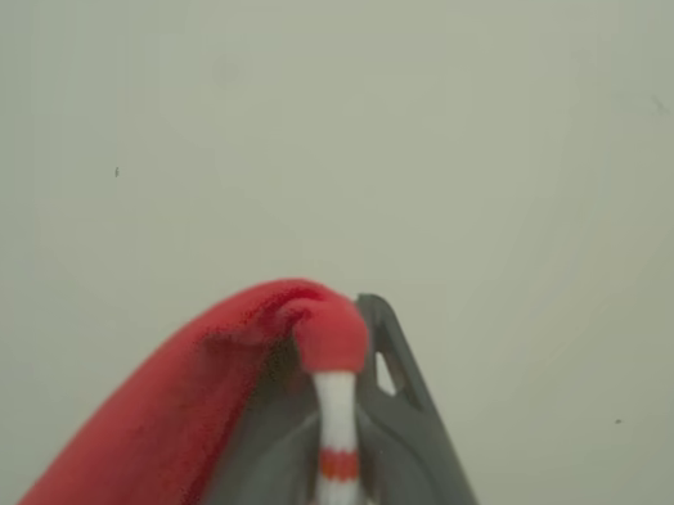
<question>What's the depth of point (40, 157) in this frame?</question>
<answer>From where the picture was taken, point (40, 157) is about 535mm away.</answer>
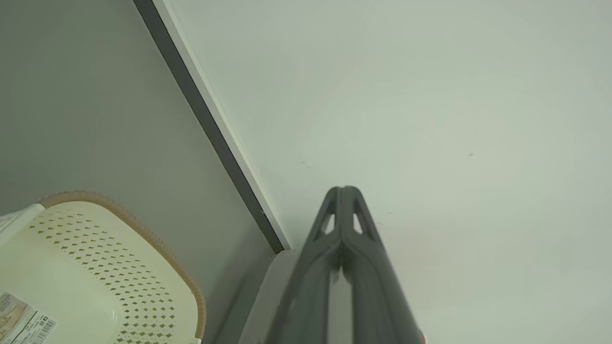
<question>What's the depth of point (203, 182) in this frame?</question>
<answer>From where the picture was taken, point (203, 182) is about 715mm away.</answer>
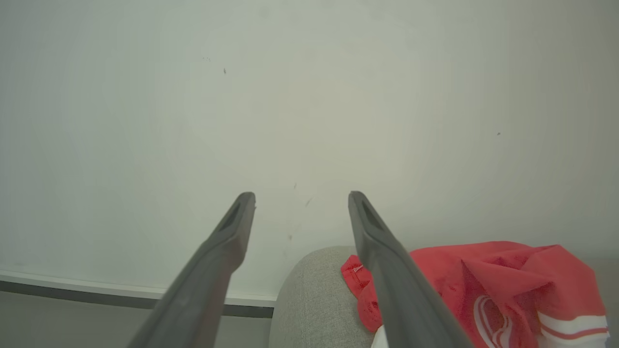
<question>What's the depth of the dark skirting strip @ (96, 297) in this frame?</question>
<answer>From where the picture was taken, the dark skirting strip @ (96, 297) is about 579mm away.</answer>
